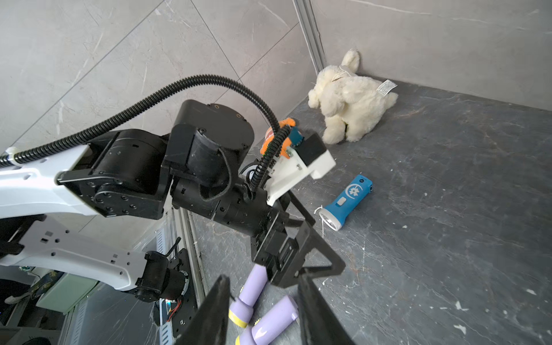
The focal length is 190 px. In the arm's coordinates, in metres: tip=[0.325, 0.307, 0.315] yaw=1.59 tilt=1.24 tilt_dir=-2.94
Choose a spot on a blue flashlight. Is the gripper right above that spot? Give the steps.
Blue flashlight: at (346, 203)
Going straight down, the gripper lands at: (357, 334)
Gap right in the image ≈ 0.040 m, after correcting for the viewing angle (in raw pixels, the point is left of the landing spot)
Gap up in the image ≈ 0.184 m
Image right, in the arm's axes = (cos(yaw), sin(yaw)) = (cos(1.59), sin(1.59)) = (-0.019, 1.000)
Image up, in the arm's axes = (-sin(yaw), cos(yaw)) = (-1.000, -0.019)
Move = gap right · image right + gap up · image up = 0.040 · (-0.019, 1.000) + 0.184 · (-1.000, -0.019) = (-0.185, 0.037) m
New position = tip + move = (0.325, 0.307) + (-0.185, 0.037) = (0.140, 0.344) m
Distance to move = √((-0.185)² + 0.037²) = 0.189 m
Lined up (within 0.02 m)? 0.189 ≥ 0.02, so no
